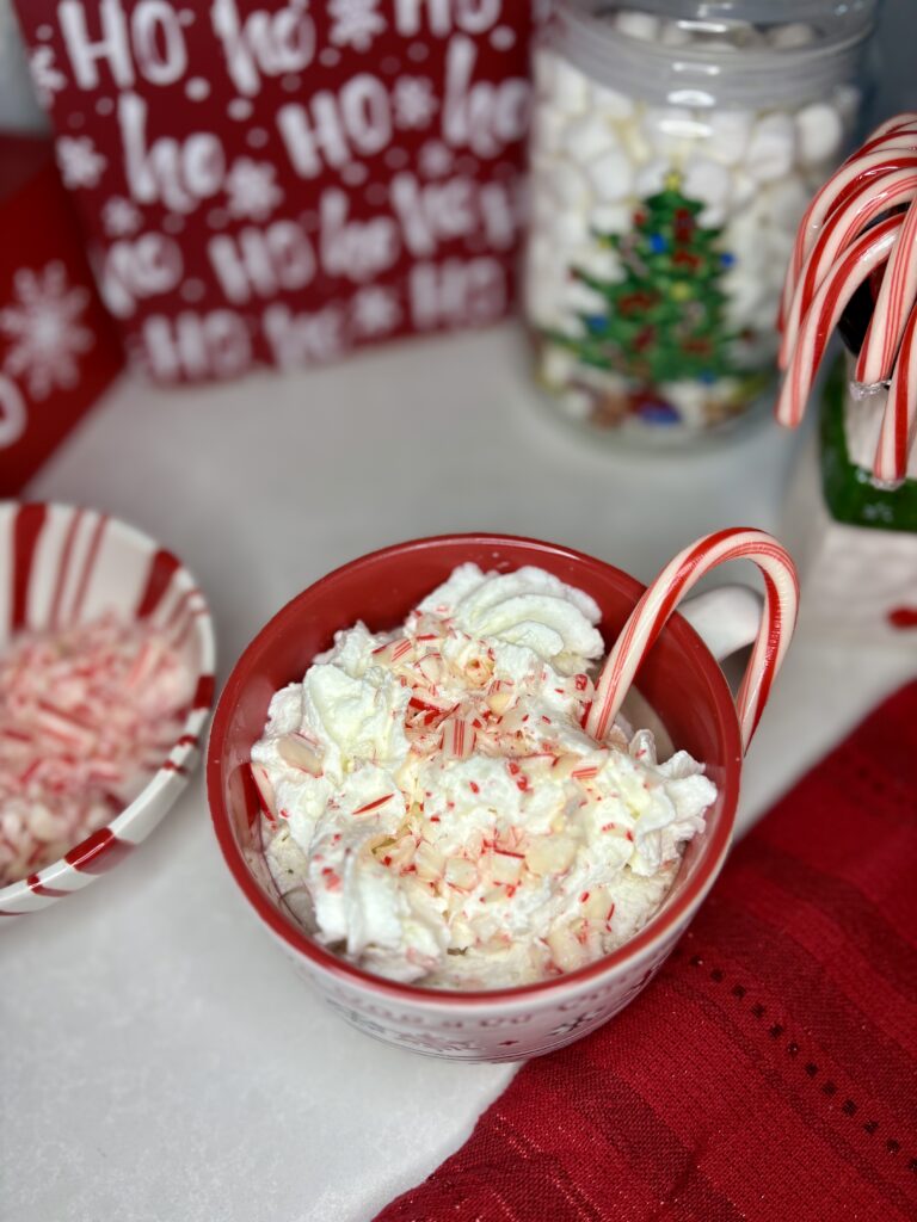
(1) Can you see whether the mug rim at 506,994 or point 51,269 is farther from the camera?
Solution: point 51,269
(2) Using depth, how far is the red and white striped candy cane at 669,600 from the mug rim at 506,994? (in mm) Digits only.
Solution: 96
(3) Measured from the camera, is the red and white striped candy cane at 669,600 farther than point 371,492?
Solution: Nope.
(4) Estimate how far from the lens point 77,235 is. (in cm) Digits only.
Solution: 53
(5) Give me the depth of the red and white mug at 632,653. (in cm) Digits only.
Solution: 39
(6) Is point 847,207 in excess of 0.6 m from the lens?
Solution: Nope.
